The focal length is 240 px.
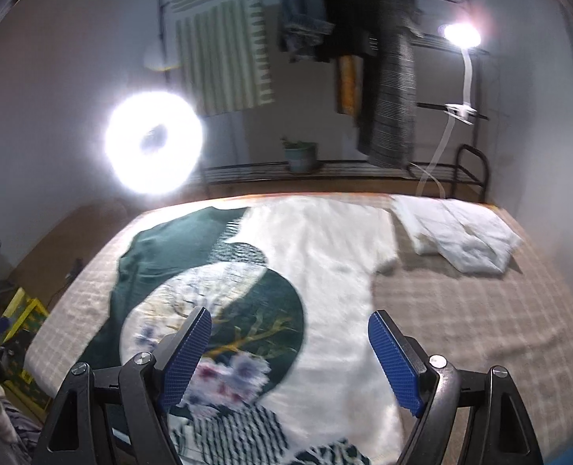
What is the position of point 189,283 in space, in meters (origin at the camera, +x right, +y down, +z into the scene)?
(-0.177, 0.093, 0.412)

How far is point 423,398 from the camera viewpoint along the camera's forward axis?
0.182 feet

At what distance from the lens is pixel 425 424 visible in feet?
0.136

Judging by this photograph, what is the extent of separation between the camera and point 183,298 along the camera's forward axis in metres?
0.384

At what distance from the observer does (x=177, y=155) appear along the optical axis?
667mm

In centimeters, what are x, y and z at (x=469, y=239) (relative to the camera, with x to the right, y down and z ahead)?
(35.8, 0.9, 37.7)

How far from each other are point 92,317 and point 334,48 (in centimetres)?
98.2

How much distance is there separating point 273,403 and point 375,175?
0.928 m

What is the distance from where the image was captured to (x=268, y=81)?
0.848m

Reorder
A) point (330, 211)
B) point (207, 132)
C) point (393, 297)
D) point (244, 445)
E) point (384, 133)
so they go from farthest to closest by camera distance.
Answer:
point (207, 132) → point (384, 133) → point (330, 211) → point (393, 297) → point (244, 445)

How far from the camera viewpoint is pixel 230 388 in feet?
0.805

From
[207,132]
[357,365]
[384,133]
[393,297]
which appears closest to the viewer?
[357,365]

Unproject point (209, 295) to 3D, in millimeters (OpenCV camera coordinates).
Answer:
(-130, 104, 383)

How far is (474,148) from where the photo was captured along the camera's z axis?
82.0cm

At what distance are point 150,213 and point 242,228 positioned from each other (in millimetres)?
422

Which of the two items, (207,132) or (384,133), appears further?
(207,132)

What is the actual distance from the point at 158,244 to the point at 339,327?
46.0 cm

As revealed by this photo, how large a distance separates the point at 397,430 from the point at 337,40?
908 millimetres

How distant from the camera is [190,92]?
87.0 cm

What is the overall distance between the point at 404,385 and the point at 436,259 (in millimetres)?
398

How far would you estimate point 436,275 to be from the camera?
358 millimetres

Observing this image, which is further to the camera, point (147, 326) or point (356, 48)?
point (356, 48)
